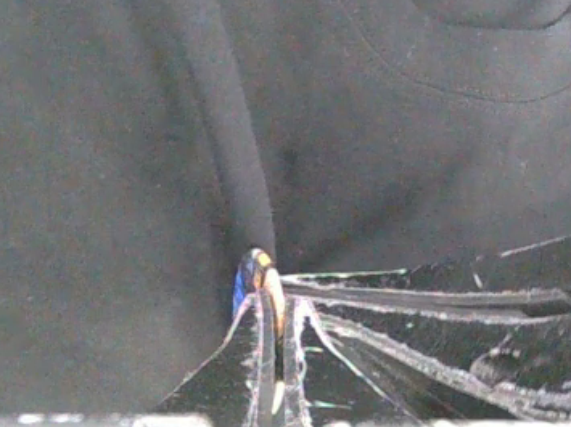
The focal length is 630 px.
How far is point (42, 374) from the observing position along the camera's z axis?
0.162 metres

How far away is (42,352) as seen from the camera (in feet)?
0.529

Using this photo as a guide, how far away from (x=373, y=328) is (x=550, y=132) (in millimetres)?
118

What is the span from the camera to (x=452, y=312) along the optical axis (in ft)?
0.470

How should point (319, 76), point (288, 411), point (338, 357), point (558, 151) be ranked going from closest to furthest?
point (288, 411) < point (338, 357) < point (319, 76) < point (558, 151)

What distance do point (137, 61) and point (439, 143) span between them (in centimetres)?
9.8

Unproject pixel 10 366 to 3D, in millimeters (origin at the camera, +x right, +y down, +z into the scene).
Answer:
(-70, 39, 158)

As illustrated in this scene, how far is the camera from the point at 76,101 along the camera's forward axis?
0.158 metres

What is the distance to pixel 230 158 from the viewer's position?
0.175 meters

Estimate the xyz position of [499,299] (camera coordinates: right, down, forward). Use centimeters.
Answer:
(4.8, 1.9, 13.9)

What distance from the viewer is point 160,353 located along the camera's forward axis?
174 mm

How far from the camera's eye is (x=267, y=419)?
0.268 ft

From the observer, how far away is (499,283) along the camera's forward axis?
143mm

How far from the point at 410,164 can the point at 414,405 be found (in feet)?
0.279

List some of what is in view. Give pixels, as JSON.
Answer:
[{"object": "small gold-rimmed blue brooch", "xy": [259, 281]}]

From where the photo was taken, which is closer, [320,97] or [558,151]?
[320,97]

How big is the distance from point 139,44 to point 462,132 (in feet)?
0.350

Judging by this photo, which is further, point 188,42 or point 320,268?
point 320,268
